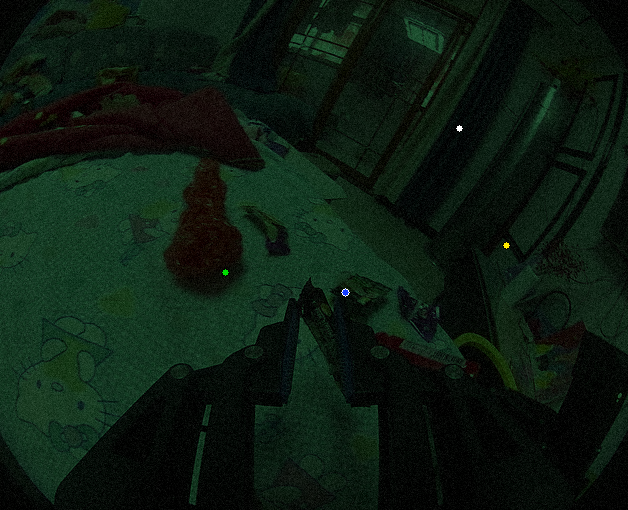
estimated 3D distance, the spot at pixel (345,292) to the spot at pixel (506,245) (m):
1.83
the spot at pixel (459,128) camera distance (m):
1.44
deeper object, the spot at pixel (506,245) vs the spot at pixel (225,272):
spot at pixel (506,245)
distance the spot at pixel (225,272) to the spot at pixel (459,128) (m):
1.96
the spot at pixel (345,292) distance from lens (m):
0.24
